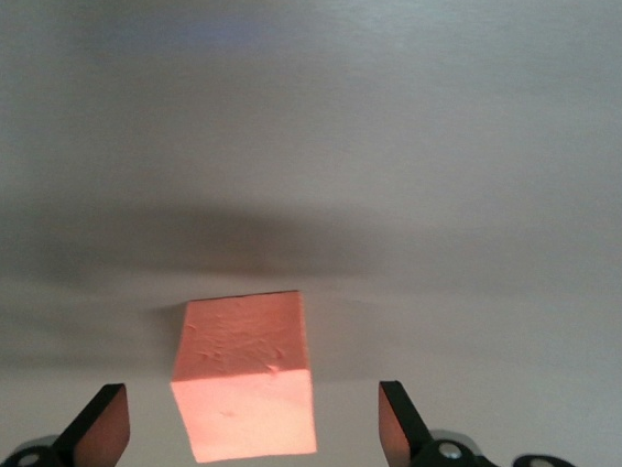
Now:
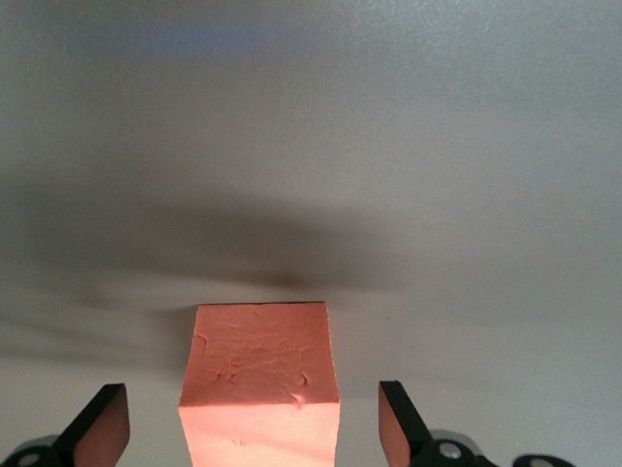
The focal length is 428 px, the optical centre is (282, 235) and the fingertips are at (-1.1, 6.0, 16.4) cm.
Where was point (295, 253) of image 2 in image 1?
[278, 249]
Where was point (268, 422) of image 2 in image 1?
[249, 391]
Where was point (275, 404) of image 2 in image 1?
[253, 374]
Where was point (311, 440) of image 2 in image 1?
[288, 406]
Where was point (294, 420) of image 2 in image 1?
[271, 387]
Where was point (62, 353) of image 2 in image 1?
[67, 357]
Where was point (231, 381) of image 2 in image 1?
[216, 360]
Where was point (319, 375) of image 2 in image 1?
[292, 348]
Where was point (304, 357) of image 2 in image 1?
[279, 336]
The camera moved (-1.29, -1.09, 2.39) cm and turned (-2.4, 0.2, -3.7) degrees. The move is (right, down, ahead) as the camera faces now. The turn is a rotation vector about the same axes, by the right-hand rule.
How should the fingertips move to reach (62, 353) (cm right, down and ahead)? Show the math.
Same point in image 1: (67, 357)
Lens distortion: small
With the camera's turn undone = (67, 357) rotated by (2.4, -0.2, 3.7) degrees = (61, 324)
Shift in y = 324 − 353 = -29 px
Pixels from centre = 324 − 235 = 89 px
Depth = (focal length × move down − pixels from centre × move ahead) / shift = (428 × (-1.09) − 89 × 2.39) / (-29) = (-466.52 − 212.71) / (-29) = -679.23 / (-29) = 23.4 cm
Right of the camera ≈ -12.2 cm
Down from the camera ≈ 6.5 cm
Offset = (right, down, depth) − fingertips = (-12.2, 6.5, 23.4) − (-1.1, 6.0, 16.4) = (-11.1, 0.5, 7.0) cm
Would closing now pinch that exact spot? no
